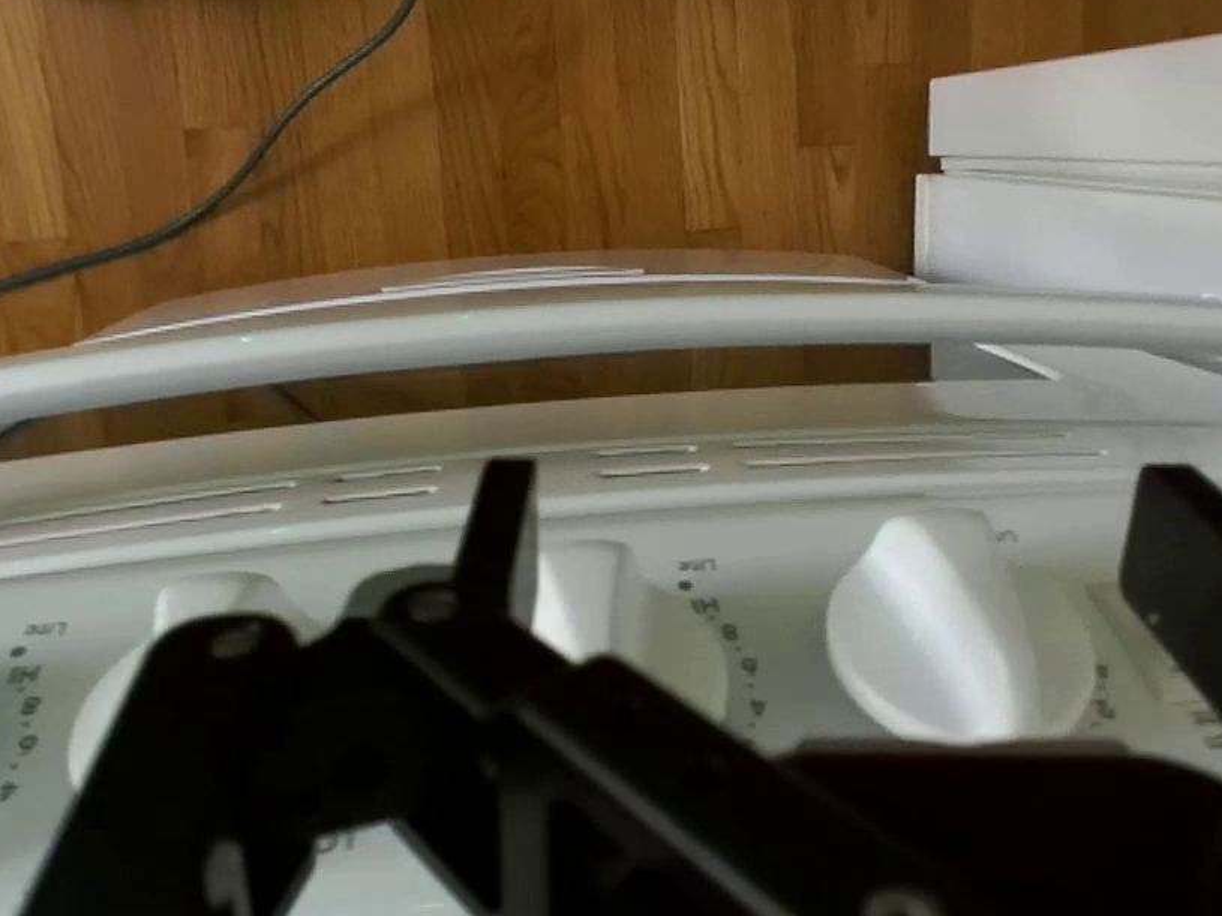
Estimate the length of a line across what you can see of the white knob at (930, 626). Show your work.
True span ≈ 5.1 cm
Edges: (826, 626), (1090, 626)
Apparent span = 1090 − 826 = 264 px
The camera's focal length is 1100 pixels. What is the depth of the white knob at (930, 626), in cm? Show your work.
Distance from the camera = focal length × true span ÷ apparent span = 1100 × 5.1 ÷ 264 = 21.2 cm
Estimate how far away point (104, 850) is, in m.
0.082
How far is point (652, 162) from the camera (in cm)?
107.2
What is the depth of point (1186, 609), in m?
0.142
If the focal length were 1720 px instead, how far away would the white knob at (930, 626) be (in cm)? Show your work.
Distance from the camera = focal length × true span ÷ apparent span = 1720 × 5.1 ÷ 264 = 33.2 cm
